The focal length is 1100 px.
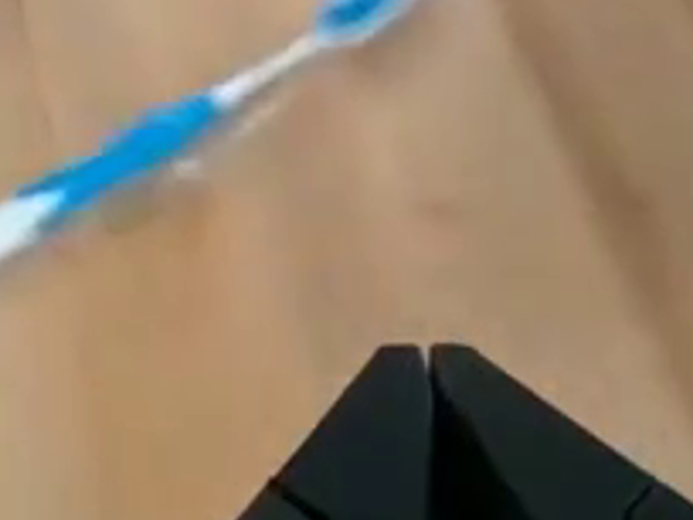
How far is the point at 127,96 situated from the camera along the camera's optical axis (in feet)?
1.029

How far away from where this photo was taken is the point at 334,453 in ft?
0.263

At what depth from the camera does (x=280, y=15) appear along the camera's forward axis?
30.4 centimetres

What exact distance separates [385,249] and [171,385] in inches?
2.50

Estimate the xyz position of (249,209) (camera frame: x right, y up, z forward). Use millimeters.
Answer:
(-25, 13, 286)

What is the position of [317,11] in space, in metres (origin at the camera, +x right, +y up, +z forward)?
(-0.008, 0.068, 0.299)

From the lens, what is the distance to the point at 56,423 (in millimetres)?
285

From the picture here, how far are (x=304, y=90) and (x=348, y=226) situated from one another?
4.3cm

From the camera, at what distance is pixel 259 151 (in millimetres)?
291

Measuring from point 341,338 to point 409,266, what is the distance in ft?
0.077

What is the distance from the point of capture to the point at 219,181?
0.292 meters

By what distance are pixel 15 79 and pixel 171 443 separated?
130 millimetres

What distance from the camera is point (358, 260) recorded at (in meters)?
0.270

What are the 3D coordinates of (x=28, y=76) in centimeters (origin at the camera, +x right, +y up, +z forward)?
(-9.6, 5.6, 33.0)

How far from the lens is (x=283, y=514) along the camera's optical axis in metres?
0.071

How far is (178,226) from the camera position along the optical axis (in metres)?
0.292
